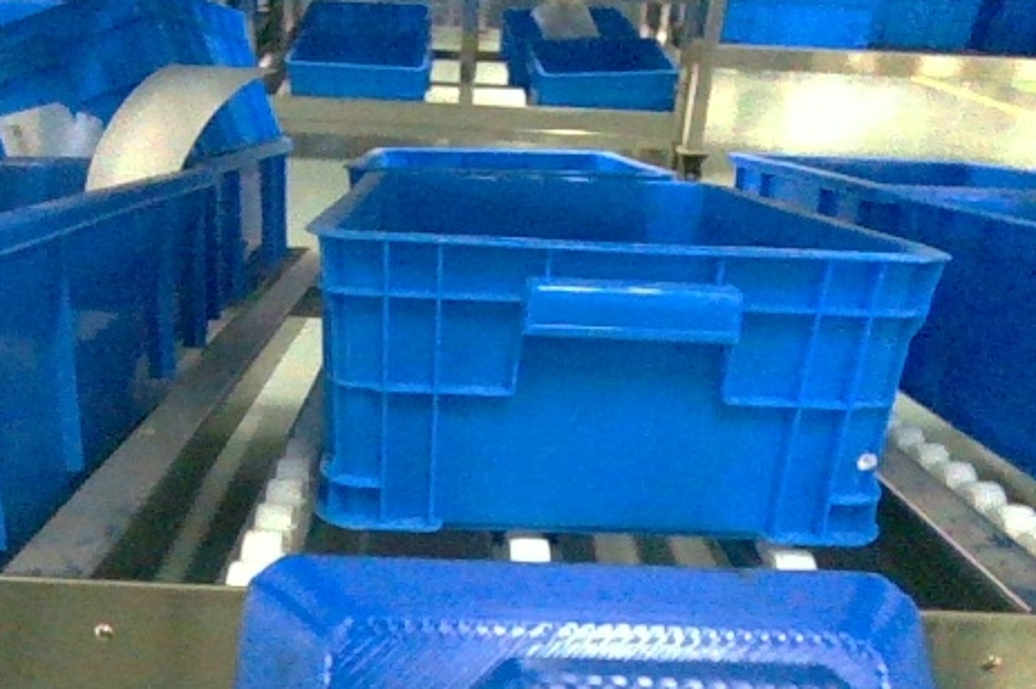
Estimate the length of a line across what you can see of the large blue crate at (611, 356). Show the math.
Physical size ≈ 29.7 cm
Edges: (325, 347), (900, 366)
Size in pixels = sqrt((900 - 325)^2 + (366 - 347)^2) = 575 px
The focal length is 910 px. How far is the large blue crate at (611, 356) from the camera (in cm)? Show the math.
Distance = focal length * physical size / size in pixels = 910 * 29.7 / 575 = 47.0 cm
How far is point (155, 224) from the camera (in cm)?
65.6
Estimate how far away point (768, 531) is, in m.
0.50
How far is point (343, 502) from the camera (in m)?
0.50
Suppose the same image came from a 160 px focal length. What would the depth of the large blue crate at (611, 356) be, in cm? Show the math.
Distance = focal length * physical size / size in pixels = 160 * 29.7 / 575 = 8.3 cm
